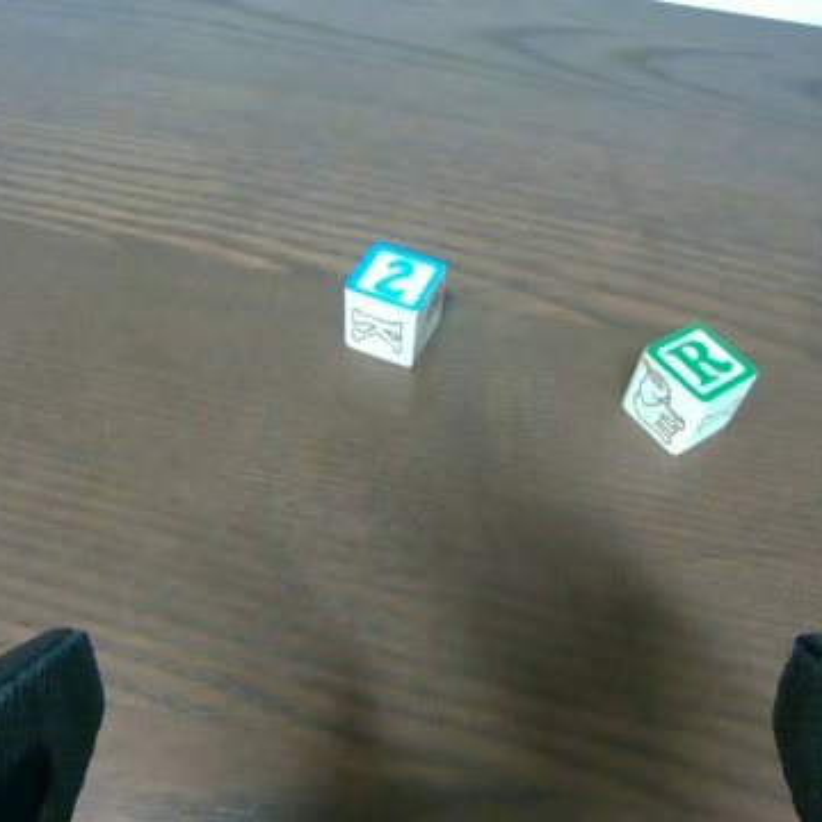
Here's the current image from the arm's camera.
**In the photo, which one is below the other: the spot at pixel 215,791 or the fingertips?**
the spot at pixel 215,791

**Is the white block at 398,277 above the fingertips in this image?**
yes

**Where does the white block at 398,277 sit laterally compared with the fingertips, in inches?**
left by 0.5 inches

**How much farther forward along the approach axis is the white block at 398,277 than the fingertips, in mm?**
189 millimetres

